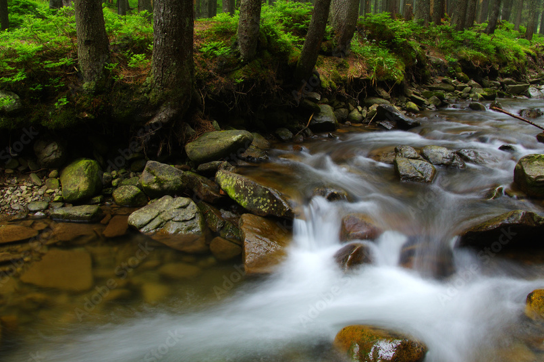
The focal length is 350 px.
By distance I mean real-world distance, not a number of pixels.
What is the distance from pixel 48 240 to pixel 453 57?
16077 mm

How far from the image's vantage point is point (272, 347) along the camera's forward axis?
385cm

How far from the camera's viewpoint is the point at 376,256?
5.13 metres

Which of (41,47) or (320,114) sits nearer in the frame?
(41,47)

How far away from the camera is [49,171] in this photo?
6.35 metres

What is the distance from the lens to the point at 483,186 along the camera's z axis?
6.40 meters

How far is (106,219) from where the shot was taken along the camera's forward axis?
583 cm

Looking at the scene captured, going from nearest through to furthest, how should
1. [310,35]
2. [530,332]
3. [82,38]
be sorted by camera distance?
[530,332] < [82,38] < [310,35]

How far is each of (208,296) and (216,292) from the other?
0.37 ft

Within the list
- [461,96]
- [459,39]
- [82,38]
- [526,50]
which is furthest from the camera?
[526,50]

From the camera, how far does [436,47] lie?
14977mm

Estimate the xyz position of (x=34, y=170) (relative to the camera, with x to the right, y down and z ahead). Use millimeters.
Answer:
(-4201, -191, 6311)

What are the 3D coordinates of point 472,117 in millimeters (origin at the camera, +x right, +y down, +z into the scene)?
(6359, -2026, 10700)

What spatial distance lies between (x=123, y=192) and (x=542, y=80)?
66.0 feet

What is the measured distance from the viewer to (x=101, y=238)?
17.8 feet

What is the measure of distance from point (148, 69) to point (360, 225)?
4804 millimetres

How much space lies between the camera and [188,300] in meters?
4.49

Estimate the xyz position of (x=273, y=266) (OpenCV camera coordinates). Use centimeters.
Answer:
(3, 122, 501)

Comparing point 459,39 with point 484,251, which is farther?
point 459,39

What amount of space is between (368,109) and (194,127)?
584 centimetres

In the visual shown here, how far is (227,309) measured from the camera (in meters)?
4.39

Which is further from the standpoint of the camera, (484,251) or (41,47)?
(41,47)

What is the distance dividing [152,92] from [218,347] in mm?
4569
